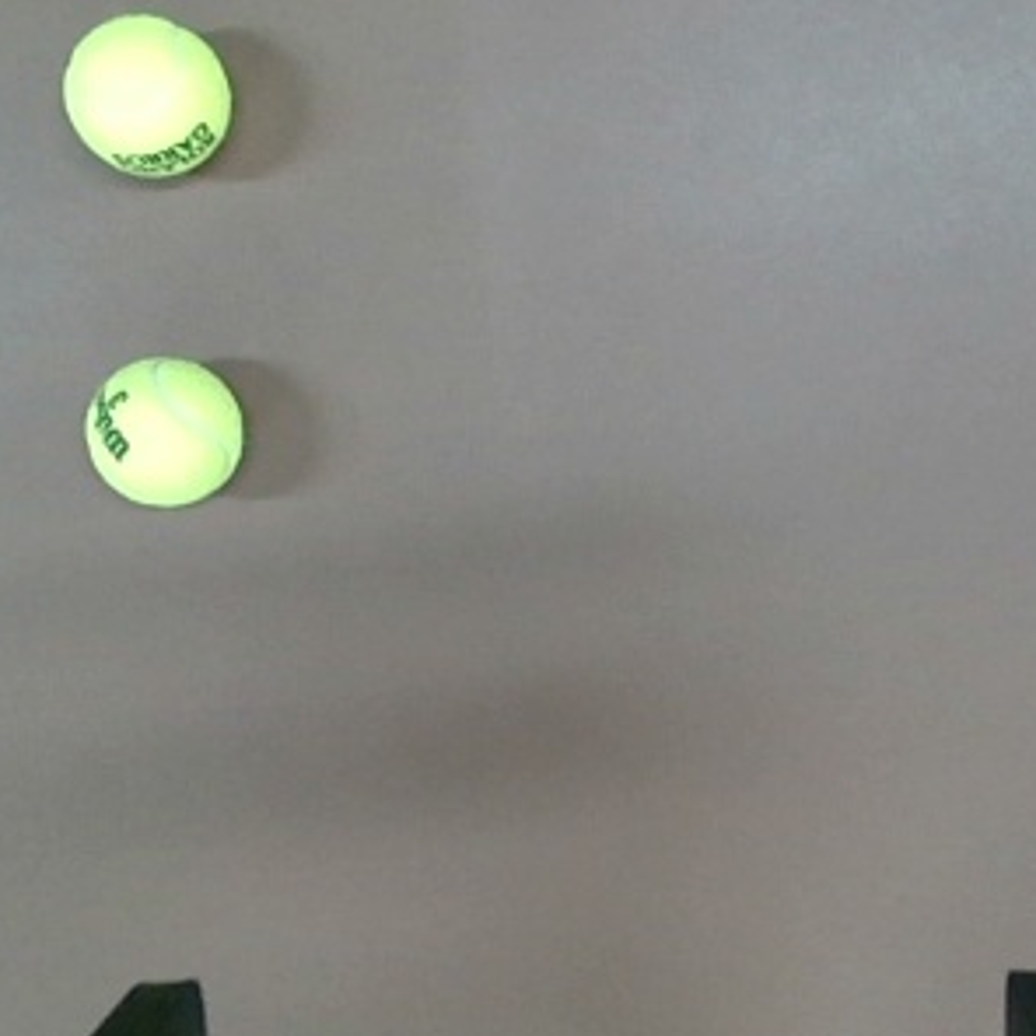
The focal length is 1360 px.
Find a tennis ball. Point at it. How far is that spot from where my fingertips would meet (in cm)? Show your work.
Where the fingertips would meet: pixel (608, 999), depth: about 16.4 cm
Tennis ball: pixel (148, 89), depth: about 56.6 cm
Forward = object depth - fingertip depth = 56.6 - 16.4 = 40.2 cm
Right of the fingertips: about -22.0 cm
Down from the fingertips: about -23.5 cm
Straight-line distance = sqrt(forward^2 + right^2 + down^2) = sqrt(40.2^2 + (-22.0)^2 + (-23.5)^2) = 51.5 cm
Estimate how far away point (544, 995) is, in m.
0.697
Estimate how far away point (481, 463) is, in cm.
65.2
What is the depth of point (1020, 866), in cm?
68.3
